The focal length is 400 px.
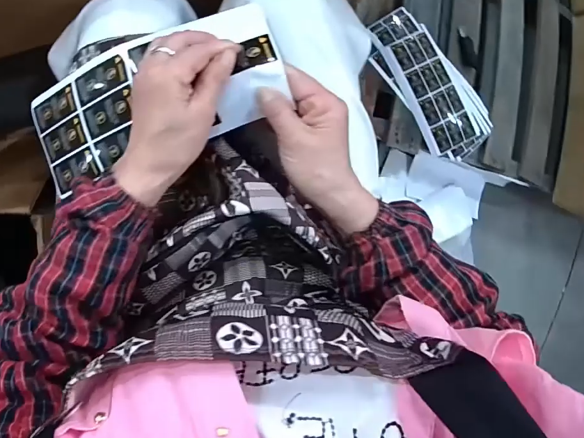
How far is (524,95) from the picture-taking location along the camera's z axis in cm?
76.1

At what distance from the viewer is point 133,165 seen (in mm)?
244

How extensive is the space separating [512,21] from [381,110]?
1.415 feet

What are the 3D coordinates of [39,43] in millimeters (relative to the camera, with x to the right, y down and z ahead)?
(-302, -231, 380)

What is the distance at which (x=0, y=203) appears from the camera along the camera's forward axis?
483mm

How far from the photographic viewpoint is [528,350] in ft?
0.637

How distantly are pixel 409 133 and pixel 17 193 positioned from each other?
0.690m

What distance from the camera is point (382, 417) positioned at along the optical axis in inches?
6.73

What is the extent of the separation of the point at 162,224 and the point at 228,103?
124mm

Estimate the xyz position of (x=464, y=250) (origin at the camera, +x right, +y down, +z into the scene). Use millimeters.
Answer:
(419, 65, 887)

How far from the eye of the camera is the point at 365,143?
382 mm

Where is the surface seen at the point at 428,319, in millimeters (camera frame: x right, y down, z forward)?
(85, 60, 228)

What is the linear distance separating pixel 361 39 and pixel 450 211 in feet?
1.872

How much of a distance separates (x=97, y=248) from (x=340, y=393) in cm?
17.4

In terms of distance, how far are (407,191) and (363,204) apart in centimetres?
57.2

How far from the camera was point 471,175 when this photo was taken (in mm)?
858

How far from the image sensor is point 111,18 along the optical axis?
0.282 m

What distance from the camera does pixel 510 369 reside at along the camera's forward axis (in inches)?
7.07
